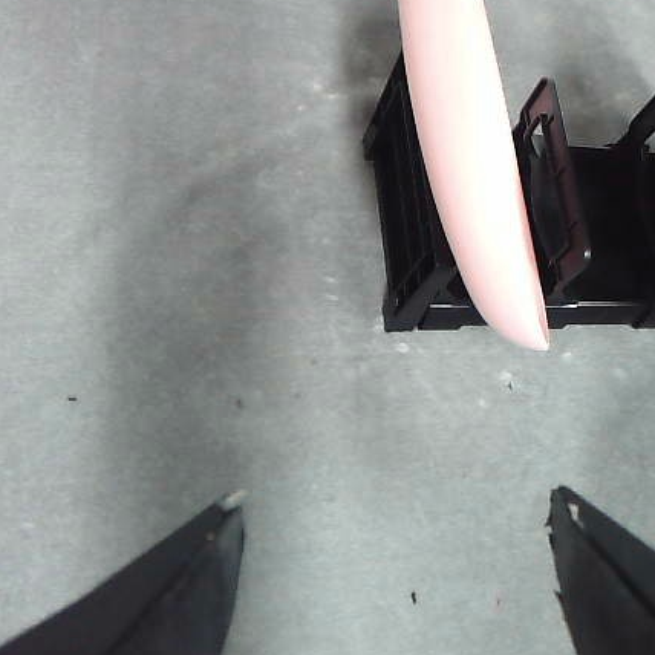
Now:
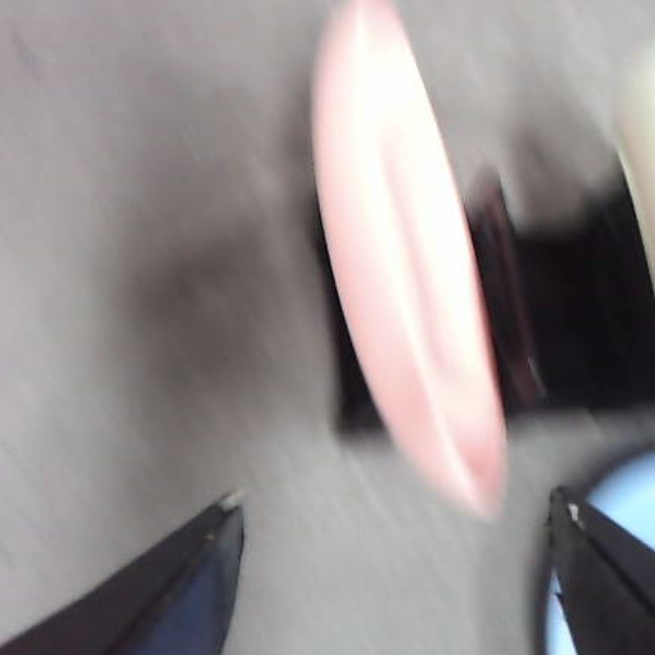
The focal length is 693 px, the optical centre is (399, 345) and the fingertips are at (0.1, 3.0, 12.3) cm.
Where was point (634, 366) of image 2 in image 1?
out of view
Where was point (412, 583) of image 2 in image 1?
[460, 490]
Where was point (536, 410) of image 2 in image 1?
[581, 322]
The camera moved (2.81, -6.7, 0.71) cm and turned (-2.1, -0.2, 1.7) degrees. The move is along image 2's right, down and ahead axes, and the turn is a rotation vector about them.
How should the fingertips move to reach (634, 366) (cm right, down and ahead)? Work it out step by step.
Match in image 1: out of view, so can't triangulate
Estimated depth: about 36.0 cm
Right of the camera = (x - centre x) * depth / focal length = (634 - 399) * 36.0 / 693 = 12.2 cm
Down from the camera = (y - centre y) * depth / focal length = (366 - 345) * 36.0 / 693 = 1.1 cm
Offset = (right, down, depth) - fingertips = (12.2, 1.1, 36.0) - (0.1, 3.0, 12.3) = (12.1, -1.9, 23.7) cm
If I closed now, would that point be between the fingertips? no
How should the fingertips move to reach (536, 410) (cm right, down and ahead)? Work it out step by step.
Match in image 1: (581, 322)
Lens distortion: small
Without the rotation = (581, 322) rotated by (2.1, 0.2, -1.7) degrees = (583, 291)
Parallax in y = 291 - 410 = -119 px
Pixels from centre = 291 - 345 = -54 px
Depth = (focal length * move down - pixels from centre * move ahead) / parallax = (693 * (-6.7) - (-54) * 0.71) / (-119) = (-4643.1 - (-38.34)) / (-119) = -4604.76 / (-119) = 38.7 cm
Right of the camera = (x - centre x) * depth / focal length = (536 - 399) * 38.7 / 693 = 7.7 cm
Down from the camera = (y - centre y) * depth / focal length = (410 - 345) * 38.7 / 693 = 3.6 cm
Offset = (right, down, depth) - fingertips = (7.7, 3.6, 38.7) - (0.1, 3.0, 12.3) = (7.6, 0.6, 26.4) cm
If I closed now, would that point be between the fingertips? no
